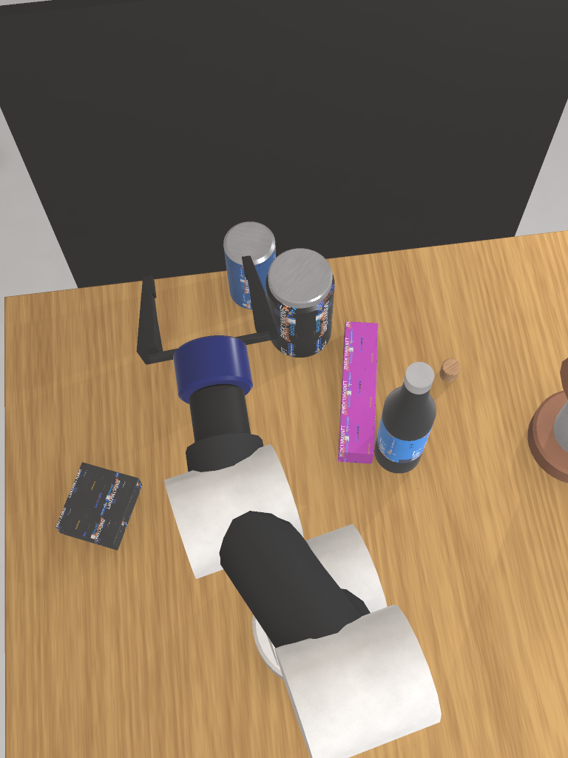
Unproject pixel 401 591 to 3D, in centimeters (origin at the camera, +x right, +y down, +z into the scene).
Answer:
(14.1, 25.3, 109.0)

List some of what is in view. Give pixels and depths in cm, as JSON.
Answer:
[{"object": "box", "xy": [99, 505], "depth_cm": 110.8}, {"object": "cylinder", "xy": [450, 370], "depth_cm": 118.2}]

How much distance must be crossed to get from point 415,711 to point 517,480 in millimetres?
454

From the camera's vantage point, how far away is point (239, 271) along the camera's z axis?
1.162m

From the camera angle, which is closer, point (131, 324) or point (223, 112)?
point (131, 324)

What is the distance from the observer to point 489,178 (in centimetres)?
176.6

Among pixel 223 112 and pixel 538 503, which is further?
pixel 223 112

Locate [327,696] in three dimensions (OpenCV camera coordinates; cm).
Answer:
(3.5, 26.0, 74.7)

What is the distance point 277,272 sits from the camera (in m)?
1.105

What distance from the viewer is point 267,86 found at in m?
1.463

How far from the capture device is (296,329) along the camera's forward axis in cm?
114.0

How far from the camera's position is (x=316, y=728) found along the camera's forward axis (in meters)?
0.742

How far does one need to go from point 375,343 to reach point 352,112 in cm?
54.1

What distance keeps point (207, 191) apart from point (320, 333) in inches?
24.52

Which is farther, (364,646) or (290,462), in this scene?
(290,462)

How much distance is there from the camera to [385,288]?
1264mm

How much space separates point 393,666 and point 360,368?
1.593ft

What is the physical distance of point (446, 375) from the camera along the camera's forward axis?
1187 mm
